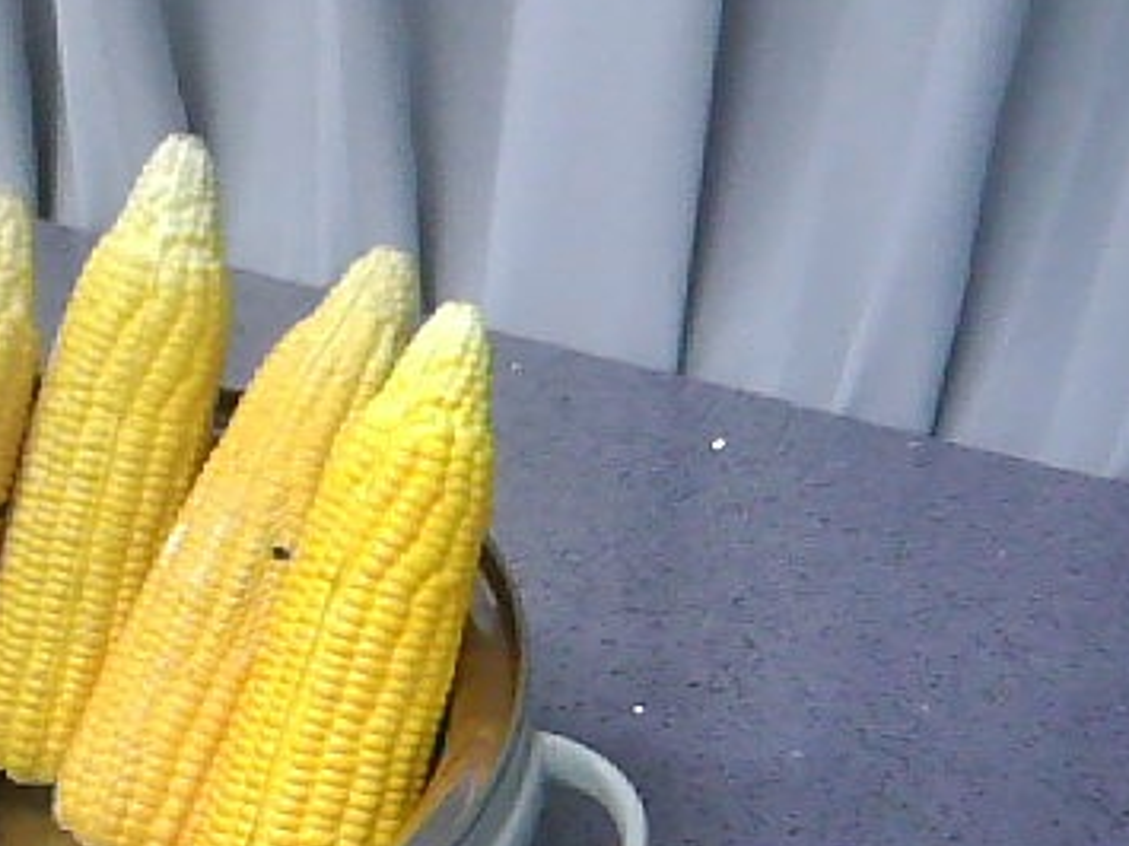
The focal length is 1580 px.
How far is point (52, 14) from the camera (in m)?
0.776
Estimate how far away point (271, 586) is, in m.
0.411
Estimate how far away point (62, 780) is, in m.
0.419
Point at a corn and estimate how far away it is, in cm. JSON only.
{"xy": [131, 380], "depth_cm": 42.1}
